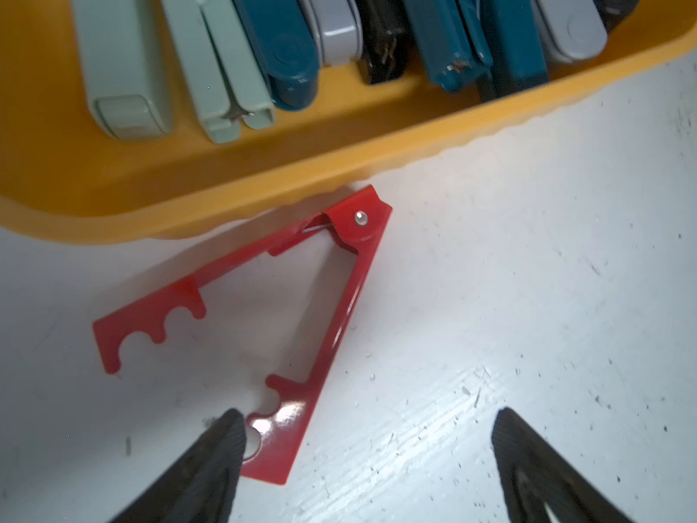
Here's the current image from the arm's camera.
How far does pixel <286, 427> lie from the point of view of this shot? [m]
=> 0.144 metres
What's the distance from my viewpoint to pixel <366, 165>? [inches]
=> 4.3 inches
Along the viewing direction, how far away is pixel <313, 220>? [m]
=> 0.162 metres
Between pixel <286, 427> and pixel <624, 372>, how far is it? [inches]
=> 8.7 inches
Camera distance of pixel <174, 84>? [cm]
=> 17.2 centimetres
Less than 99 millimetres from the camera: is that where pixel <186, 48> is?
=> no
